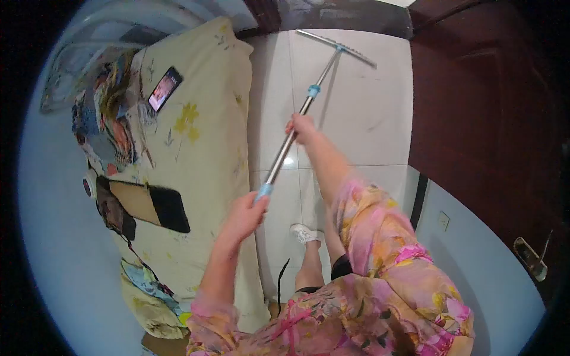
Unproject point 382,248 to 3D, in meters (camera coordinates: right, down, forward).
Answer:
(0.098, 0.074, 0.180)

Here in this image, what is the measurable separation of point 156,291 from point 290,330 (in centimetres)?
135.4

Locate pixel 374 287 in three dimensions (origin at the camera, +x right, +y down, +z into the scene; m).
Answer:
(0.075, 0.100, 0.142)

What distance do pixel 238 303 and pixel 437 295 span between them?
3.354 ft

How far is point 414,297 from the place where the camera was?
0.323ft

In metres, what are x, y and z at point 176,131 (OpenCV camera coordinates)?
(-0.396, -0.172, 0.487)

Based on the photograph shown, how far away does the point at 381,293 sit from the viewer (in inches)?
5.11

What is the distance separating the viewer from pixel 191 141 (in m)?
0.517

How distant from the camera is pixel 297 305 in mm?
232

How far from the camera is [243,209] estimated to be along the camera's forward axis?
11.94 inches

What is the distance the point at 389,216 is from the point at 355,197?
0.185ft

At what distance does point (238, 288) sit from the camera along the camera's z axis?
31.95 inches

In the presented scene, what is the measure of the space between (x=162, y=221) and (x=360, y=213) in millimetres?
828

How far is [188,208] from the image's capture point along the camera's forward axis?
0.604 m

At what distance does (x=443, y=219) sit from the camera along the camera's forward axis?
72.8 centimetres

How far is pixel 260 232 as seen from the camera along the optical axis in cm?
119.9

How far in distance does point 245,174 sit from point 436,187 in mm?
1037
